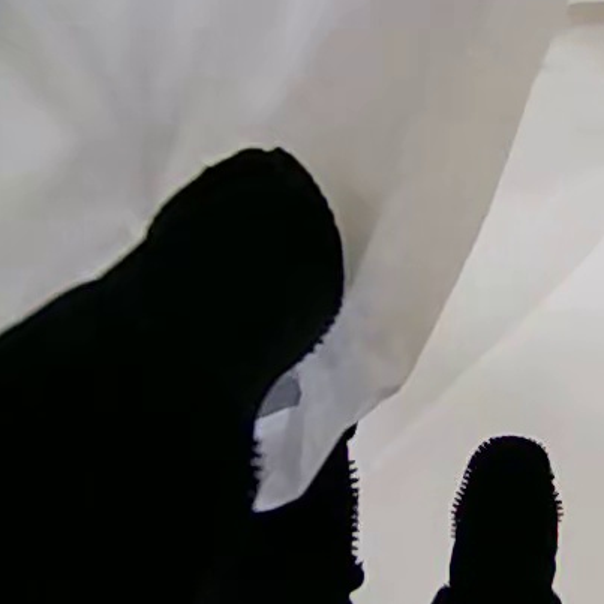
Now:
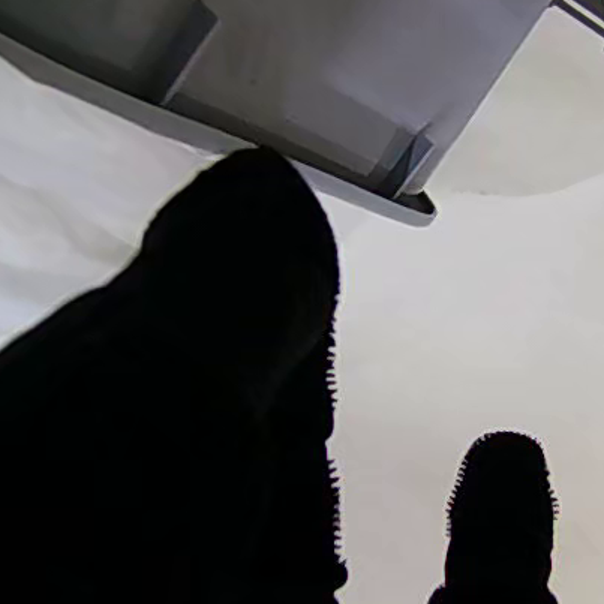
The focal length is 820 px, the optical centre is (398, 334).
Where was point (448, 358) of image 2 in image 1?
out of view
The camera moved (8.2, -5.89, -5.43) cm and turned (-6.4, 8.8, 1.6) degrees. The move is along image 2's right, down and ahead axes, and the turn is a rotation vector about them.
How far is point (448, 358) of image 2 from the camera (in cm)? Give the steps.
Same point in image 1: out of view, so can't triangulate
Depth ~ 49.0 cm
